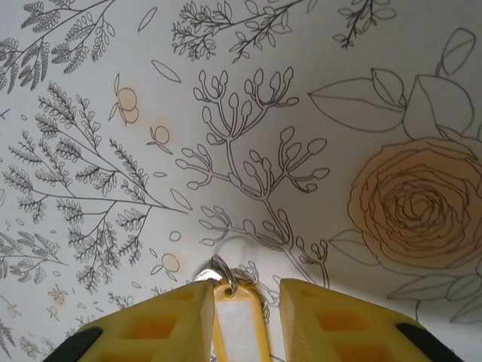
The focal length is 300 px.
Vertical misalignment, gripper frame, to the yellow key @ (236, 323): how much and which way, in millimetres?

A correction of 32mm down.

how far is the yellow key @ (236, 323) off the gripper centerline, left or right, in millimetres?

4mm to the left.

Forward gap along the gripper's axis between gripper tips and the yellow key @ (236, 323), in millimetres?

14mm.

